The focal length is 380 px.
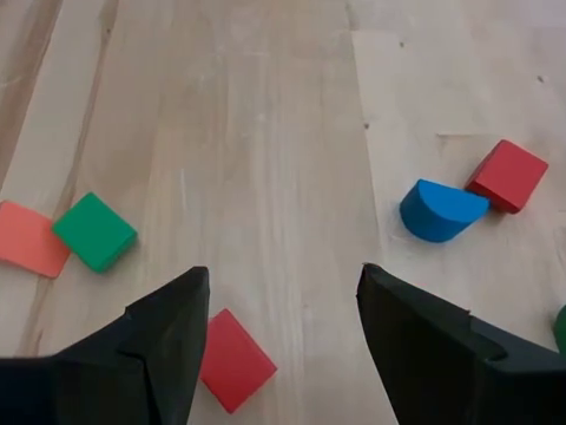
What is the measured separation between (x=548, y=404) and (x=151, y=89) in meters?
0.277

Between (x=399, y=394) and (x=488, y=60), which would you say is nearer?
(x=399, y=394)

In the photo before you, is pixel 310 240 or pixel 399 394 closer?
pixel 399 394

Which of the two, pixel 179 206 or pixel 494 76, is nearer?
pixel 179 206

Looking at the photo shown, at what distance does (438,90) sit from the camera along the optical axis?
0.927 feet

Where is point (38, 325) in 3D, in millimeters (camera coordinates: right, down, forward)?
(-132, 61, 196)

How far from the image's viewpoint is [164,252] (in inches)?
8.59

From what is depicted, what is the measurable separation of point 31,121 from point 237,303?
0.630ft

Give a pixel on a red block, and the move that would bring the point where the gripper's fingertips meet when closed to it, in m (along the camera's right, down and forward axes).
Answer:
(232, 359), offset (-0.025, 0.049, 0.068)

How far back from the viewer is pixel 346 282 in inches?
8.58

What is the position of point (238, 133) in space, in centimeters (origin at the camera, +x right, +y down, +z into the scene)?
(-3.0, -5.2, 25.7)

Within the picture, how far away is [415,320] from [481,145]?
0.728 ft

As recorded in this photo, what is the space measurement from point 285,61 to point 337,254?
152mm

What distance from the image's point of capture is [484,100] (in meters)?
0.281

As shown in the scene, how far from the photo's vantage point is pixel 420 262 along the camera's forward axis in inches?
8.91

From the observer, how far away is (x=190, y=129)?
0.256 metres

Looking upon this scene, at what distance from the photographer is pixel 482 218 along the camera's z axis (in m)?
0.241

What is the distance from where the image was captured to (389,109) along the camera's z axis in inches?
10.74
